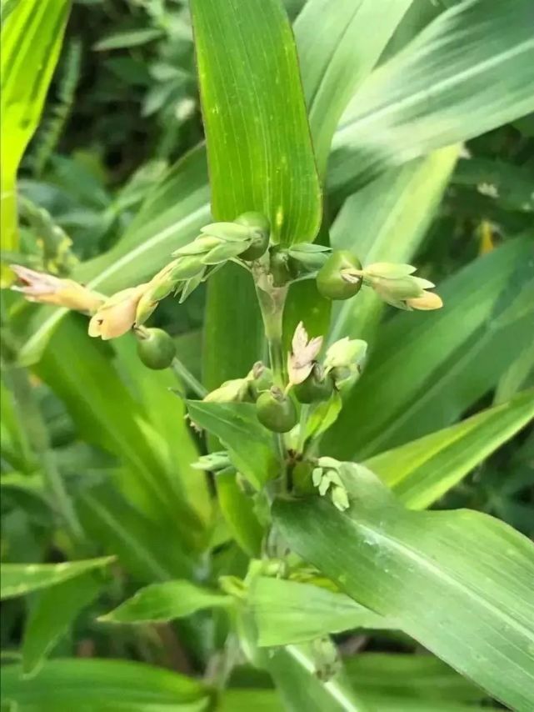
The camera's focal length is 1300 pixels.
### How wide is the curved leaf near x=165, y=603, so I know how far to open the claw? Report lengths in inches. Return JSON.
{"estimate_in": 0.3}

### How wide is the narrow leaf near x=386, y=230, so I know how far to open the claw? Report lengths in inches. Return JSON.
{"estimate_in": 0.8}

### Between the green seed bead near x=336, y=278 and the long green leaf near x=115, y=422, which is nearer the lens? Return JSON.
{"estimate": "green seed bead"}

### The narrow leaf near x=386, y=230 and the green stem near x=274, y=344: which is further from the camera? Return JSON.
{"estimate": "narrow leaf"}

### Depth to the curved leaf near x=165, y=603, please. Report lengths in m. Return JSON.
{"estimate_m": 0.288}

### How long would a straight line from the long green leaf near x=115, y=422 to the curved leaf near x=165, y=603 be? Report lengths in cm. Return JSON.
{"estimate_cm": 7.4}

